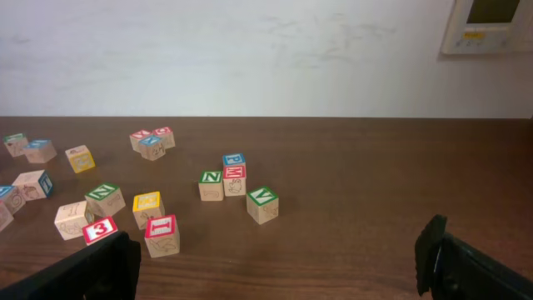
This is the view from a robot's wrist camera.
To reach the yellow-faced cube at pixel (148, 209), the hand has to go left.
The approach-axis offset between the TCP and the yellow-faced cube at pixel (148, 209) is 19 centimeters.
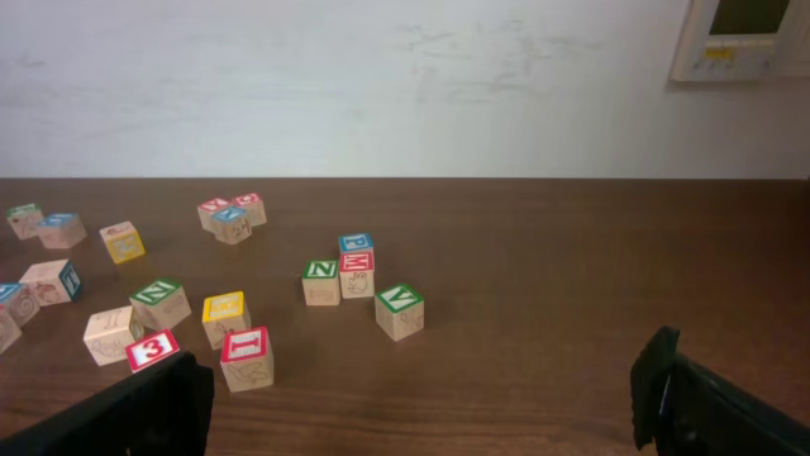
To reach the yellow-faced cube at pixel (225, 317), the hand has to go left.
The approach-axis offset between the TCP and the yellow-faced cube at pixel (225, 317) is 19 centimeters.
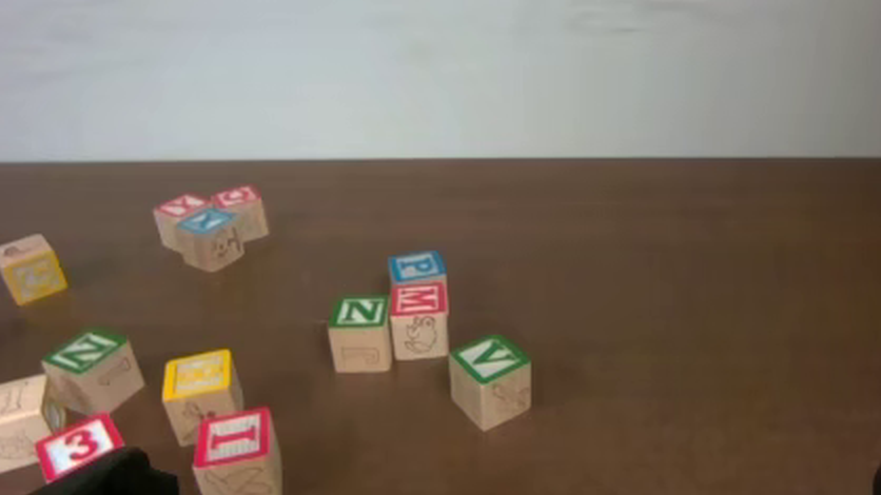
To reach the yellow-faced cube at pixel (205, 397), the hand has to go left.
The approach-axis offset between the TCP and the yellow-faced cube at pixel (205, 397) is 19 centimeters.
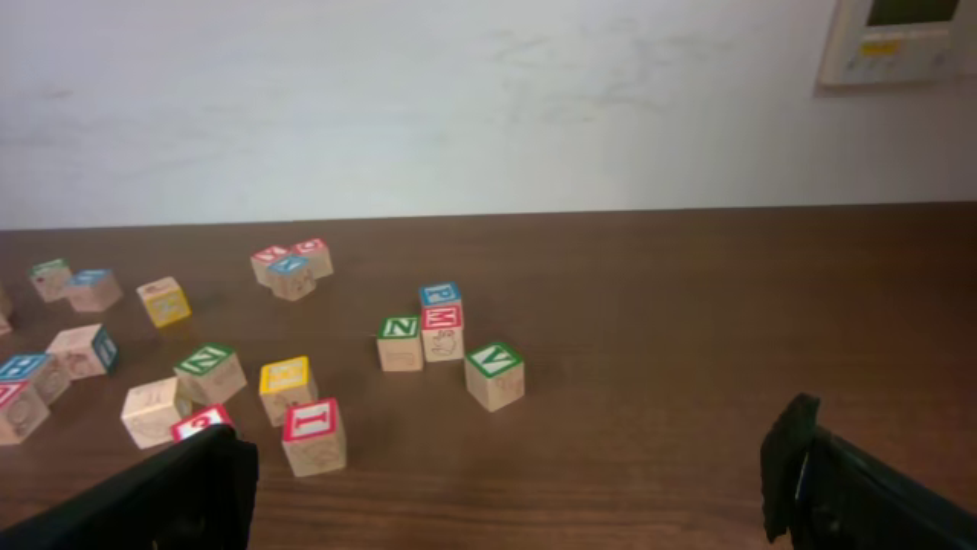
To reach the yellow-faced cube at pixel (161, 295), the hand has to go left.
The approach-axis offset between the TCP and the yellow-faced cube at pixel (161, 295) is 32 centimeters.
